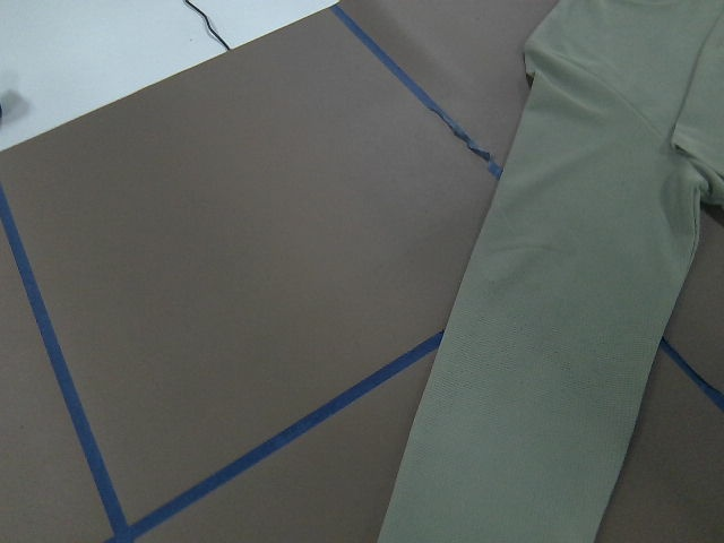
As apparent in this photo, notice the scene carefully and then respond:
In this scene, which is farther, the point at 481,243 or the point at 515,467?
the point at 481,243

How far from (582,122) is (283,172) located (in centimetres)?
27.1

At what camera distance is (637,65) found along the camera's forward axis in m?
0.492

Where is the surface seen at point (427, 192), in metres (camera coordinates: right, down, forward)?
(0.055, -0.069, 0.447)

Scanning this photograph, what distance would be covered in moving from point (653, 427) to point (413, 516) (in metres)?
0.171

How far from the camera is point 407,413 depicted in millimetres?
365

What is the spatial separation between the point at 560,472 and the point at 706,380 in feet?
0.410

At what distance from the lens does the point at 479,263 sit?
0.411 meters

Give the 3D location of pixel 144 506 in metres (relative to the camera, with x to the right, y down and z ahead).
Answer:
(-0.145, 0.154, 0.349)

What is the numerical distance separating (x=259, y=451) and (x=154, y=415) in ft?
0.270

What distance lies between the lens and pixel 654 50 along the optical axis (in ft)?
1.645

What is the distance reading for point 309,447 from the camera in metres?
0.359

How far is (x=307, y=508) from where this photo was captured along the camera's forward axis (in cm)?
34.2

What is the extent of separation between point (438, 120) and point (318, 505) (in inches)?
13.29

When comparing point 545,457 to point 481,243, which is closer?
point 545,457

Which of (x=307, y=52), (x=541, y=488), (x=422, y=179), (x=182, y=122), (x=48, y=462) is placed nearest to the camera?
(x=541, y=488)

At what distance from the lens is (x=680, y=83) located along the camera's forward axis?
47.6cm

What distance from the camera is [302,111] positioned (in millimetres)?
497

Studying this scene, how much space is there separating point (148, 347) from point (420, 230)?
0.231m

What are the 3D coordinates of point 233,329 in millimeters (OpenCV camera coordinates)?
(-98, 42, 402)

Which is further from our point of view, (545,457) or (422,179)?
(422,179)

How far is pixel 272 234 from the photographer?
43.7 centimetres

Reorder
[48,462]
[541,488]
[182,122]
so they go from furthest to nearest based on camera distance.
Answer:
[182,122], [48,462], [541,488]
